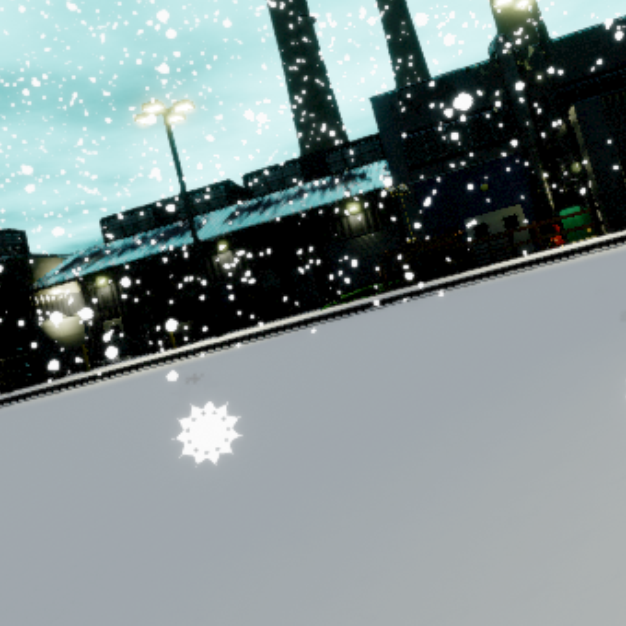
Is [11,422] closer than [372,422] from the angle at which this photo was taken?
No

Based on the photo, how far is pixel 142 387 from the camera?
12863mm

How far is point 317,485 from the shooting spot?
301 centimetres

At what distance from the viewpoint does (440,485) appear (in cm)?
251

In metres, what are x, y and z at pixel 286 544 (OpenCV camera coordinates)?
(-0.08, 0.85, 2.41)

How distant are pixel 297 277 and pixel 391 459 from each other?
36.9 metres

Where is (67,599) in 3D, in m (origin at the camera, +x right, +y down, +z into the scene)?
(-0.92, 1.07, 2.55)

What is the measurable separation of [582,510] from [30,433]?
31.0 ft

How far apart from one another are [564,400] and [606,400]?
9.9 inches

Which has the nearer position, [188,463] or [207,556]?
[207,556]

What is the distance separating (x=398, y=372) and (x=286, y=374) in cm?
271

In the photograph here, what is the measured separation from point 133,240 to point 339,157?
15.3 m

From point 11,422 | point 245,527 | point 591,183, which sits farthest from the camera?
point 591,183

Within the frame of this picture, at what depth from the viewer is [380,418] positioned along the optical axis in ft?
13.0

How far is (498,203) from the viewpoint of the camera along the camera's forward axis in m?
28.8

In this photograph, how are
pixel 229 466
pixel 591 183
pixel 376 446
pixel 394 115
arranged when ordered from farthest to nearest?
1. pixel 394 115
2. pixel 591 183
3. pixel 229 466
4. pixel 376 446

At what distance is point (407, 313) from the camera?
12.7m

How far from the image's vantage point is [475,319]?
8039 mm

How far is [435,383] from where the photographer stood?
4542mm

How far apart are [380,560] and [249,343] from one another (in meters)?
17.2

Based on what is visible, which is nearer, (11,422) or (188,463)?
(188,463)

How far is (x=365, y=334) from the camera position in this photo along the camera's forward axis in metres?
10.7

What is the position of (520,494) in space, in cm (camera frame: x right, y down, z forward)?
(76, 64, 218)
